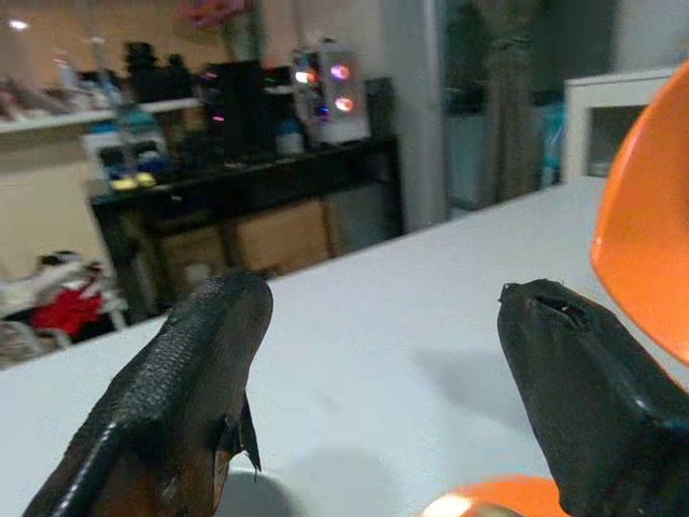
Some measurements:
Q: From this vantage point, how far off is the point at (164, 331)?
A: 0.070m
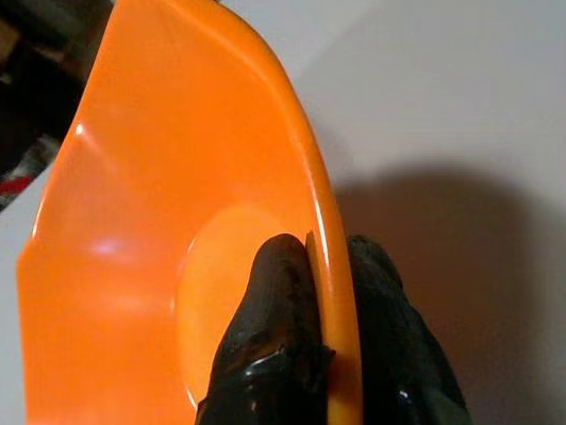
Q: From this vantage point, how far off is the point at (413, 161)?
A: 0.164m
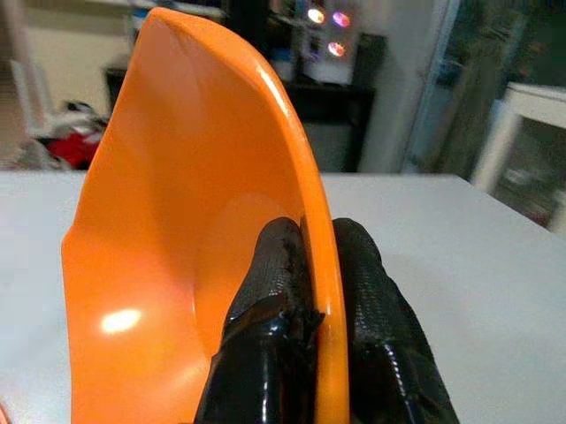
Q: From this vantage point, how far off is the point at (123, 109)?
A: 0.156m
